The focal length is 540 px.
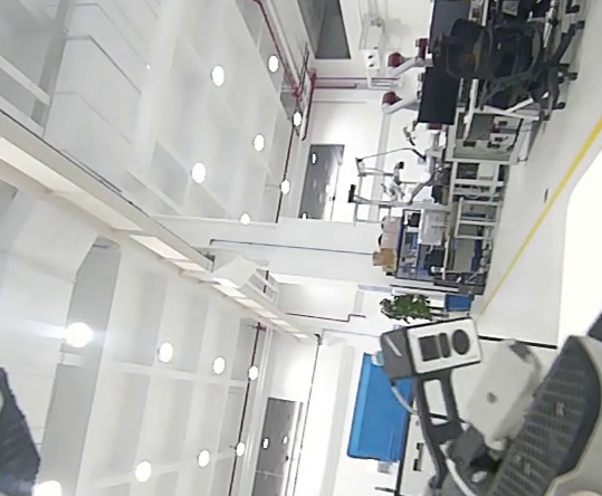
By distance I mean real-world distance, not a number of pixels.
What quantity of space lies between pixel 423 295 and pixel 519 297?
62.08 inches

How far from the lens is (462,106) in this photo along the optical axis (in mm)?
5654

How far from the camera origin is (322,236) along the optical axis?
589.3cm

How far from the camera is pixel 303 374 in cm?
753.6

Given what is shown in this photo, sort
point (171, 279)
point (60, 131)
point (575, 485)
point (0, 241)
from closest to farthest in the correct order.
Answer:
point (575, 485) → point (0, 241) → point (60, 131) → point (171, 279)

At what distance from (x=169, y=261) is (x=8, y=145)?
2431 mm

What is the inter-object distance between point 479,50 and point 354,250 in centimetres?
210.1

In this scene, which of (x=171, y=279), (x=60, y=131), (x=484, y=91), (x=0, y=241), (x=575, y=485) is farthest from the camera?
(x=171, y=279)

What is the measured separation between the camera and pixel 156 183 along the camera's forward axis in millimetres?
5589

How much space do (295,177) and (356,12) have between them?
221.2cm

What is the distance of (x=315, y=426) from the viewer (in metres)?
7.21

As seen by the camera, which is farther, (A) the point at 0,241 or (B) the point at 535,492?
(A) the point at 0,241

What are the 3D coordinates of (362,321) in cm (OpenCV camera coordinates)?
(86.8, 97.0, 734.0)

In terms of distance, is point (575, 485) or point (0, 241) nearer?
point (575, 485)

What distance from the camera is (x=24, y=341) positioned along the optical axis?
4.04 meters

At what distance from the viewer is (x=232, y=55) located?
22.936 ft

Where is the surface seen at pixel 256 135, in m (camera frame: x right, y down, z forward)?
(-0.571, -1.502, 7.515)

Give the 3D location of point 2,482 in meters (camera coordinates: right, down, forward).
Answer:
(-0.060, 0.046, 0.096)

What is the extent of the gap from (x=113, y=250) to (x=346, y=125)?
4.31 m

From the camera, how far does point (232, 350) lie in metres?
7.25

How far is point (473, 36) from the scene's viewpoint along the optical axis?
5.23 meters

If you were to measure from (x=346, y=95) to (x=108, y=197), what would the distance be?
5.04m

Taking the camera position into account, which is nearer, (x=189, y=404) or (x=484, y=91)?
(x=484, y=91)
